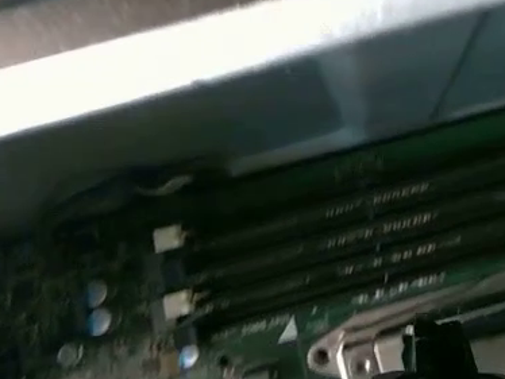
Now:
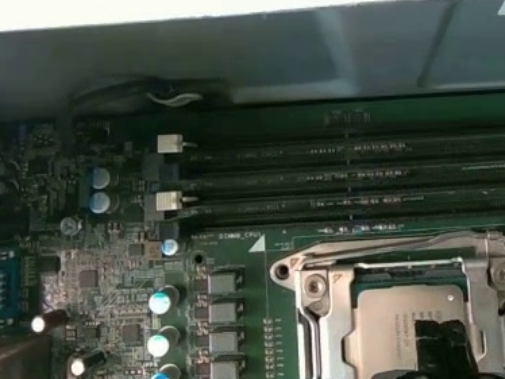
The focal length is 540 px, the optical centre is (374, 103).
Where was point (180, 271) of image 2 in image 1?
out of view
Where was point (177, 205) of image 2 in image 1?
[188, 307]
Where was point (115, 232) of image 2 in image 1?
[123, 350]
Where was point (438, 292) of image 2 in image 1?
[501, 342]
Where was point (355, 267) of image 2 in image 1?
[403, 334]
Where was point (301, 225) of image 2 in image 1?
[332, 299]
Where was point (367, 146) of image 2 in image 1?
[388, 195]
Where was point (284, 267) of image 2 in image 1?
[322, 351]
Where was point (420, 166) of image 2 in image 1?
[450, 205]
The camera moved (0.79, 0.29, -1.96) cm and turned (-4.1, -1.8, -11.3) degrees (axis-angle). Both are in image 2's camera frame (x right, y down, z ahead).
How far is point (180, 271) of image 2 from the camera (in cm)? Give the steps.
In image 1: out of view, so can't triangulate
Depth by eye ≈ 20.3 cm
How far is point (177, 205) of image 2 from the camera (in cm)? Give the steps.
In image 1: (188, 307)
Lens distortion: small
Corrected for the turn = (188, 307) rotated by (4.1, 1.8, 11.3) degrees = (179, 225)
Shift in y = 225 − 205 = 20 px
Pixels from centre = 225 − 103 = 122 px
Depth = (focal length × move down − pixels from centre × move ahead) / shift = (540 × 0.29 − 122 × (-1.96)) / 20 = (156.6 − (-239.12)) / 20 = 395.72 / 20 = 19.8 cm
